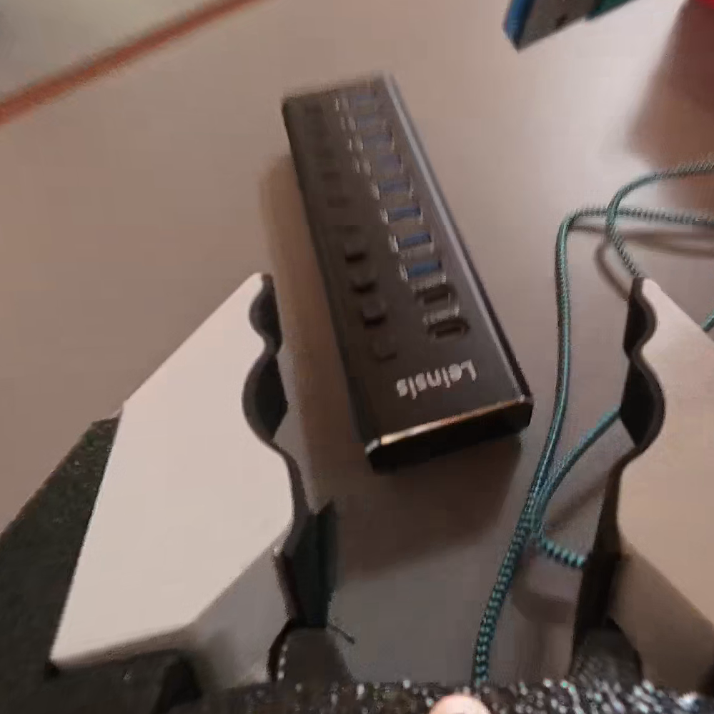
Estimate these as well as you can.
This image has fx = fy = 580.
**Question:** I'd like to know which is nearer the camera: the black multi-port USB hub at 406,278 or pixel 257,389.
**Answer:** pixel 257,389

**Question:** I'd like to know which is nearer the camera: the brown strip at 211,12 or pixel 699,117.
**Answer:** pixel 699,117

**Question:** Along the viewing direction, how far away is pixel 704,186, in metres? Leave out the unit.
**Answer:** 0.216

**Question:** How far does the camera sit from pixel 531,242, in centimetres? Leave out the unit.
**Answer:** 21.6

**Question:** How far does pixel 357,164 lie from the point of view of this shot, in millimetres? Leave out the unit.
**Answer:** 218

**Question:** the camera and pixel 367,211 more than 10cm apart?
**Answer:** Yes.

